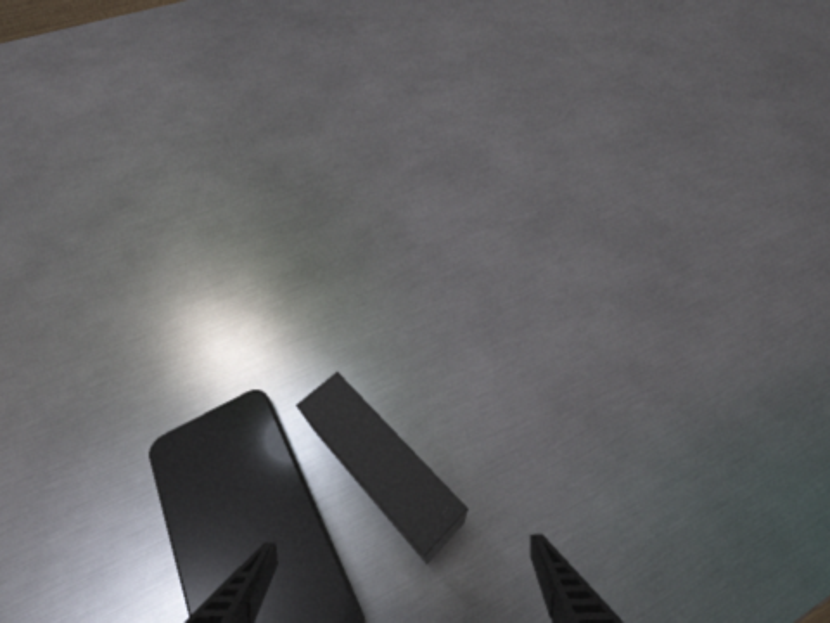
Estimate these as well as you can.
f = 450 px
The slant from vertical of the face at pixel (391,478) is 90°.
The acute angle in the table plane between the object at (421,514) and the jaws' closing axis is 48°.
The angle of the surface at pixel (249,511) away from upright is 90°.
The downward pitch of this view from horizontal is 56°.
